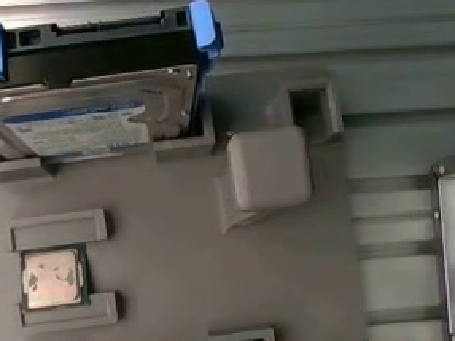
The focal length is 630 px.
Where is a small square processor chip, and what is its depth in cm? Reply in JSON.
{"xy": [56, 279], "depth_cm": 35.5}
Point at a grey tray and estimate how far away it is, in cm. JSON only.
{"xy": [309, 290], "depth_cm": 36.7}
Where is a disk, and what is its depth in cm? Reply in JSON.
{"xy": [72, 91], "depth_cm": 22.9}
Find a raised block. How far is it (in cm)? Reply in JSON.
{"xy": [269, 166], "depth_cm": 23.1}
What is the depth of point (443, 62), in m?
0.383
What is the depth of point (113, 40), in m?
0.223
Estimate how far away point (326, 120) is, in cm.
34.8
